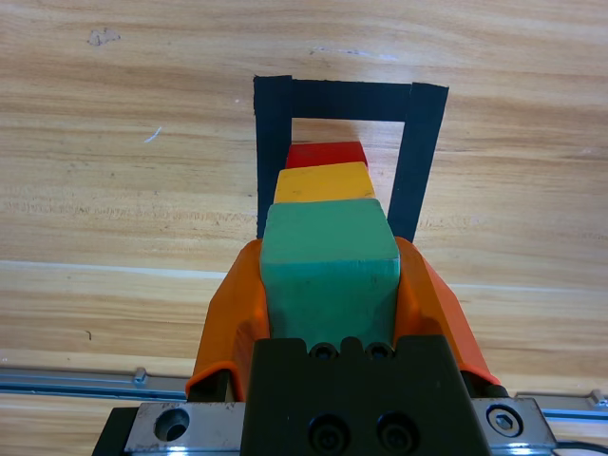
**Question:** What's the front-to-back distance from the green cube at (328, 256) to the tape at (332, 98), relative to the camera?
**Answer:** 0.088 m

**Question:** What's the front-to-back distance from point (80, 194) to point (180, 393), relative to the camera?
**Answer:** 0.081 m

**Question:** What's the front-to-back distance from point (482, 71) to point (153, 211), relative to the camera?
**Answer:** 0.048 m

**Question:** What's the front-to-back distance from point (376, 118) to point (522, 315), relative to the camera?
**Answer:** 0.071 m

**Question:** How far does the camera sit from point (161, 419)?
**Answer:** 0.077 m

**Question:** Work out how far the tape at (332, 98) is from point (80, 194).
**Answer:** 0.166 m

